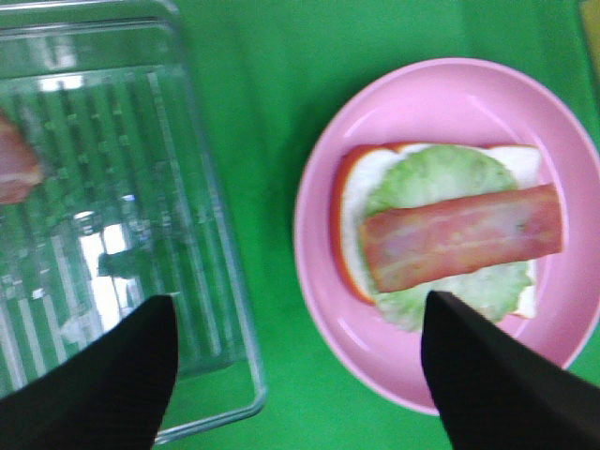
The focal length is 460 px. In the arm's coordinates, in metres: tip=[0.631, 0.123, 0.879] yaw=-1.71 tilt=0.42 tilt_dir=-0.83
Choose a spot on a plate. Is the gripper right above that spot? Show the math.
Plate: at (459, 100)
Where the gripper would land: (222, 248)
Error right in the image ~ 0.142 m
Error up in the image ~ 0.090 m
Image right, in the arm's axes = (cos(yaw), sin(yaw)) = (cos(-1.71), sin(-1.71)) = (-0.139, -0.990)
Image up, in the arm's axes = (-sin(yaw), cos(yaw)) = (0.990, -0.139)
Move = error right * image right + error up * image up = 0.142 * (-0.139, -0.990) + 0.090 * (0.990, -0.139) = (0.069, -0.153) m
Goal = tip + move = (0.631, 0.123) + (0.069, -0.153) = (0.700, -0.030) m
Length of the move = sqrt(0.069**2 + (-0.153)**2) = 0.168 m
Lined up (within 0.02 m)? 0.168 >= 0.02, so no
